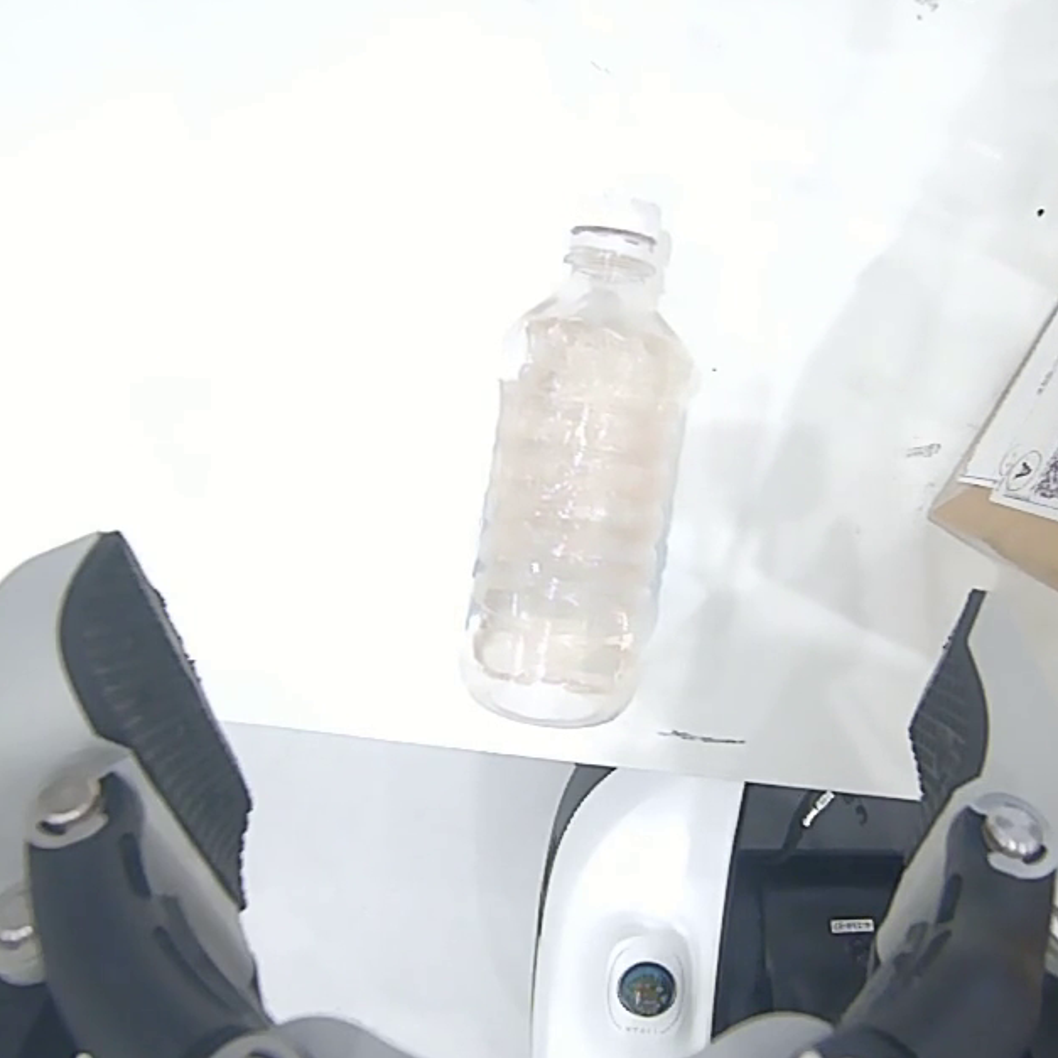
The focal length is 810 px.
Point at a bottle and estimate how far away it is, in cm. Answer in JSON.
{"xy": [599, 382], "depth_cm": 26.5}
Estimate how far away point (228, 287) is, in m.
0.313
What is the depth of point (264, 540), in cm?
33.4
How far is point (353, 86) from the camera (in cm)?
29.6
